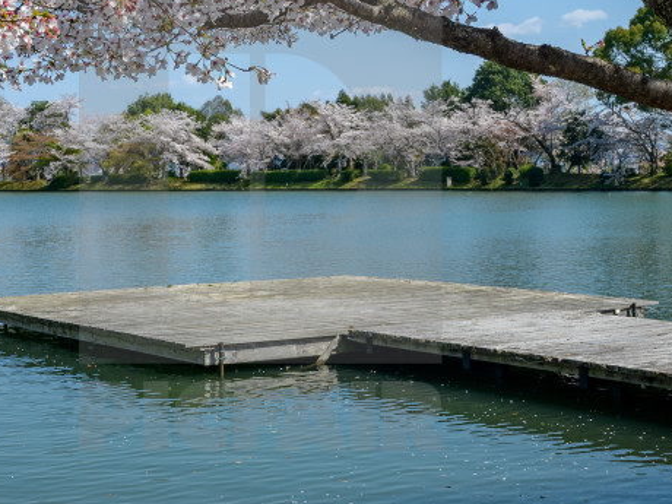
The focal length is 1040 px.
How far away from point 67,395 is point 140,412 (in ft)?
5.08

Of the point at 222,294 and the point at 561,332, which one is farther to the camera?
the point at 222,294

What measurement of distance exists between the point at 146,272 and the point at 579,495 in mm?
19110

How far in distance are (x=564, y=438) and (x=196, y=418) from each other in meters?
4.42

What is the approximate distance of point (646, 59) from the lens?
7384cm

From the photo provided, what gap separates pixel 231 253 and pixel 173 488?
22.8 m

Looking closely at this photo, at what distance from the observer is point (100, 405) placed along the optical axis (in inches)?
546

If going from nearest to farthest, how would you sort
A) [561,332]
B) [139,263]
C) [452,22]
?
[452,22], [561,332], [139,263]

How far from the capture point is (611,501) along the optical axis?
1020cm

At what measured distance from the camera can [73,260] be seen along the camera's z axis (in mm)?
31326

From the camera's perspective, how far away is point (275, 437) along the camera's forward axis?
40.3 feet

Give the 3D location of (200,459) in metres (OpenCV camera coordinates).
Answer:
(-1.48, 2.22, 11.48)

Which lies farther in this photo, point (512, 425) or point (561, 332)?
point (561, 332)

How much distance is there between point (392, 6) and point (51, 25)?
1.75m

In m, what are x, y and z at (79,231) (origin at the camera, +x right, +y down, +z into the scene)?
(-10.75, -0.86, 43.12)

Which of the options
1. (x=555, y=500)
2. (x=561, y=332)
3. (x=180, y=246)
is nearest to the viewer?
(x=555, y=500)

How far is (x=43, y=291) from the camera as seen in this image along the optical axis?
24.1 meters

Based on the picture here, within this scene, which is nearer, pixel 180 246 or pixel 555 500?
pixel 555 500

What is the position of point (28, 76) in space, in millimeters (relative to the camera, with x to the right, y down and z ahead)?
(-2145, -1218, 7064)

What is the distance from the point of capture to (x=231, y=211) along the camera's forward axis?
56724 millimetres

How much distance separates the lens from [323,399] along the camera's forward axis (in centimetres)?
1409

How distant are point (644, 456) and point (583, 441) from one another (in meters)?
0.81

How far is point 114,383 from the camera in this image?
15.2 meters
